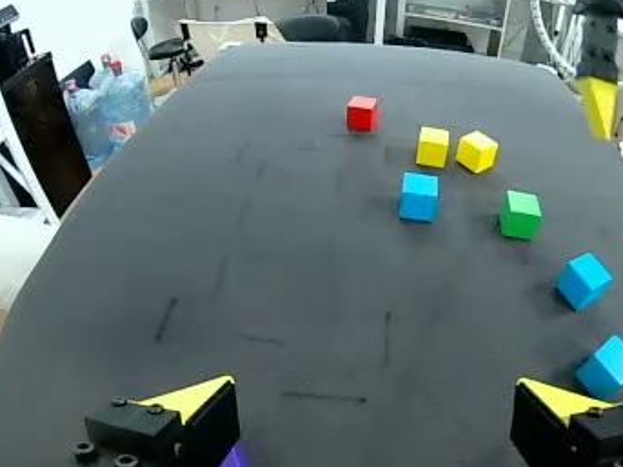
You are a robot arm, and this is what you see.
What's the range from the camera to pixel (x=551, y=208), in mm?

333 millimetres

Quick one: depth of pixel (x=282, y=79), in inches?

22.6 inches

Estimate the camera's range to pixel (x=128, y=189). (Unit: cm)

39.4 centimetres

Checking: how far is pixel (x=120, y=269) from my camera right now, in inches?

12.2 inches

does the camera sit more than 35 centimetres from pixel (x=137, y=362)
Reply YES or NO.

NO

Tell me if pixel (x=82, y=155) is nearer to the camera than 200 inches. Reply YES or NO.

YES

